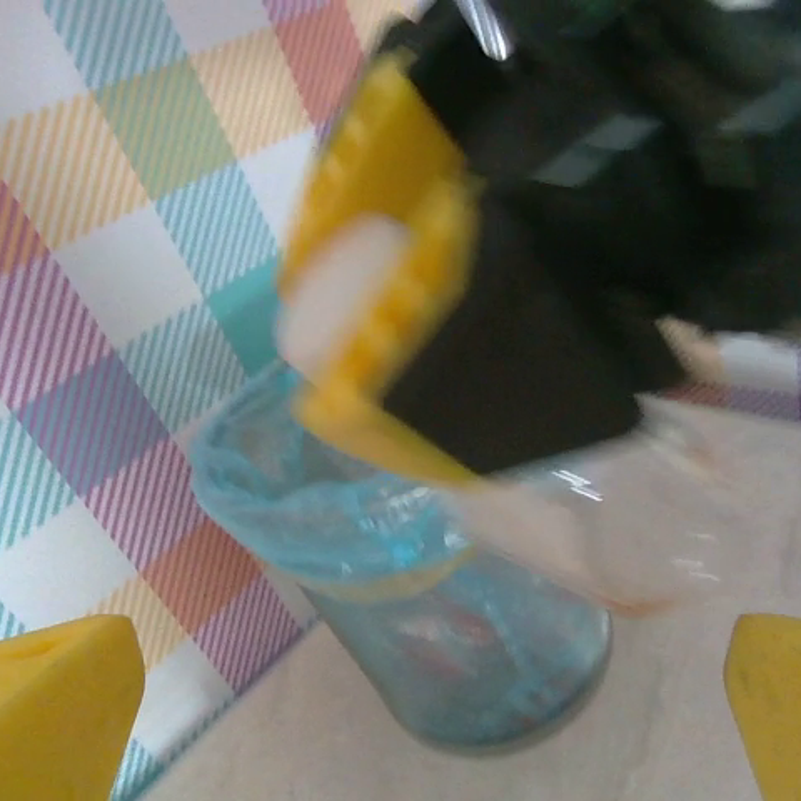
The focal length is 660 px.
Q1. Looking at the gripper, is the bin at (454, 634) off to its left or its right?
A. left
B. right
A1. B.

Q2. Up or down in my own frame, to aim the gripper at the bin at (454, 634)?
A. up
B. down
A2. B.

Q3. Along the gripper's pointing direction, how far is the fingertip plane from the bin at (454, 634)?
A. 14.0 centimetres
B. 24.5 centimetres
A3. B.

